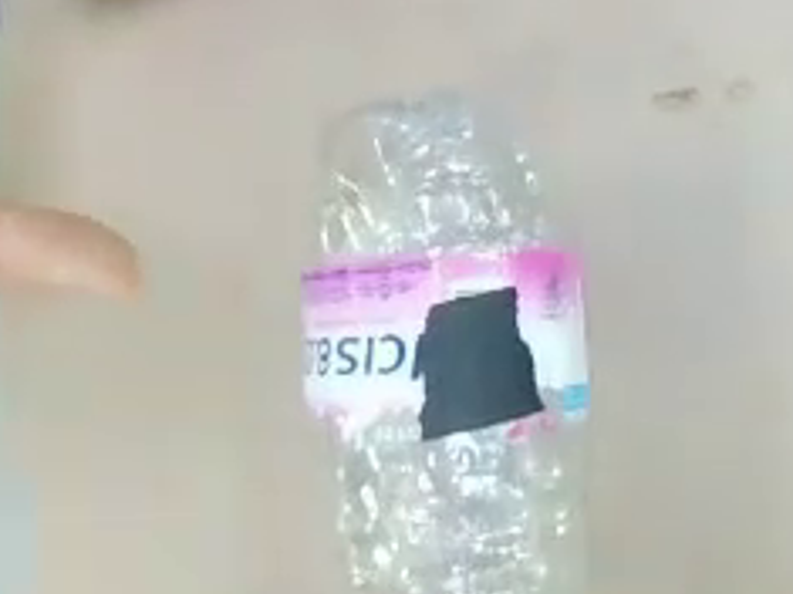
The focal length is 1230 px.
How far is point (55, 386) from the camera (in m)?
0.30
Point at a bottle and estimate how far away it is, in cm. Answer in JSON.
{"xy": [443, 295], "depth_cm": 22.7}
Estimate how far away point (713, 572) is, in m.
0.27
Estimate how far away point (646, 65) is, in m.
0.26
